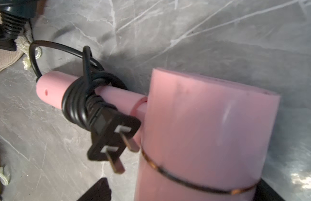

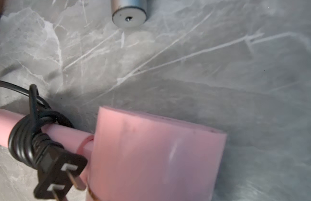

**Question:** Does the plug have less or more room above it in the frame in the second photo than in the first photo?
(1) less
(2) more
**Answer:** 2

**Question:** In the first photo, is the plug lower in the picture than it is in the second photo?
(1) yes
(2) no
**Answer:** 2

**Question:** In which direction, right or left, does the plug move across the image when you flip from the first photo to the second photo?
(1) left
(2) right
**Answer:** 1

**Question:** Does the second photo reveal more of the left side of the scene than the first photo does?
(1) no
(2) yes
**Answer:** 1

